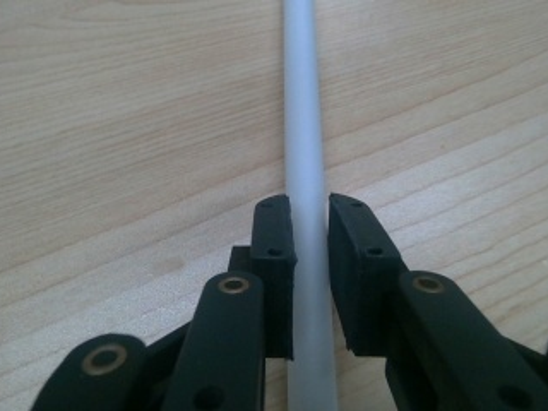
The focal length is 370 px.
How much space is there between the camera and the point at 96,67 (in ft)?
0.483

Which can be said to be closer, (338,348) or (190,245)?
(338,348)

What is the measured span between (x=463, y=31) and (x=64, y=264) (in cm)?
17.5

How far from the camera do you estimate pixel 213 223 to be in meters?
0.123

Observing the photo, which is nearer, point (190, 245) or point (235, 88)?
point (190, 245)

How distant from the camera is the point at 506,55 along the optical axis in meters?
0.148

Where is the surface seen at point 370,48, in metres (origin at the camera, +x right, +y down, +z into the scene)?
(0.039, -0.063, 0.150)

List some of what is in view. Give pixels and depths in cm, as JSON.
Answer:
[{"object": "tube", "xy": [302, 103], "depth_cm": 13.0}]

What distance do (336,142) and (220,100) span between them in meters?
0.047

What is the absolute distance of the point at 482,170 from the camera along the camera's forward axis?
0.426 feet

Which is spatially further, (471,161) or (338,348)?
(471,161)

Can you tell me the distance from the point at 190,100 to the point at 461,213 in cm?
10.5

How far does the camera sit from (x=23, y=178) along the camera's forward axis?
129 millimetres

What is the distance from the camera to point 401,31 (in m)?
0.153

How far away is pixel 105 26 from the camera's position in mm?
156

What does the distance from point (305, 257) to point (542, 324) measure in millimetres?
76

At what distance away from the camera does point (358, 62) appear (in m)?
0.148

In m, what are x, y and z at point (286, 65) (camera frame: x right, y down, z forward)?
(0.005, -0.053, 0.141)
